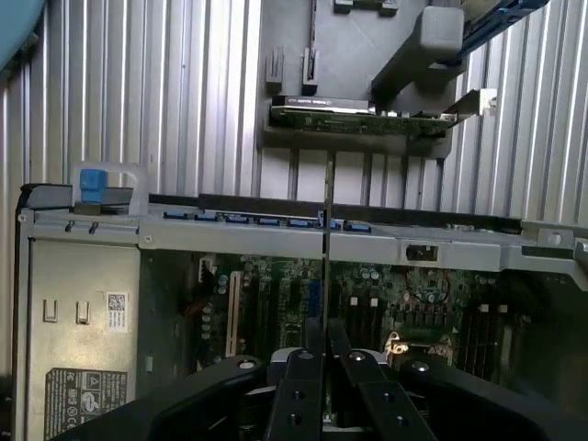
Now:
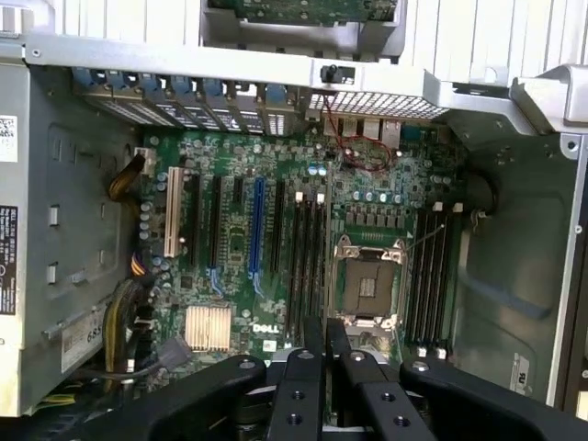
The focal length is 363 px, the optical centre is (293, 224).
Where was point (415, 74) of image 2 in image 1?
[493, 249]
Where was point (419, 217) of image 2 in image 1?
[464, 314]
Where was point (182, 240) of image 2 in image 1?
[242, 340]
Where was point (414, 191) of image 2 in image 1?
[460, 289]
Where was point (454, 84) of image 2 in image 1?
[522, 247]
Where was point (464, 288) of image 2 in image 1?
[507, 380]
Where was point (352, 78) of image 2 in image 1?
[435, 255]
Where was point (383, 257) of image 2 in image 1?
[430, 351]
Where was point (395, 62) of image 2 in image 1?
[441, 162]
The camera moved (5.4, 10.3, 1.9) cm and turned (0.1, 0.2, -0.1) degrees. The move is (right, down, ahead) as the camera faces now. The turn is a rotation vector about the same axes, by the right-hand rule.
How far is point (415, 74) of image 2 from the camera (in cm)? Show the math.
Match in image 1: (493, 249)
Lens distortion: small
With the camera's turn undone = (493, 249) rotated by (-0.1, -0.2, 0.1) degrees = (491, 250)
Shift in y = 250 − 74 = 176 px
Pixels from centre = 250 − 224 = 26 px
Depth = (focal length × move down − pixels from centre × move ahead) / shift = (363 × 10.3 − 26 × 1.9) / 176 = (3738.9 − 49.4) / 176 = 3689.5 / 176 = 21.0 cm
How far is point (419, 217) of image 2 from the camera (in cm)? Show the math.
Match in image 1: (464, 314)
Lens distortion: small
With the camera's turn undone = (464, 314) rotated by (-0.1, -0.2, 0.1) degrees = (462, 315)
Shift in y = 315 − 217 = 98 px
Pixels from centre = 315 − 224 = 91 px
Depth = (focal length × move down − pixels from centre × move ahead) / shift = (363 × 10.3 − 91 × 1.9) / 98 = (3738.9 − 172.9) / 98 = 3566 / 98 = 36.4 cm
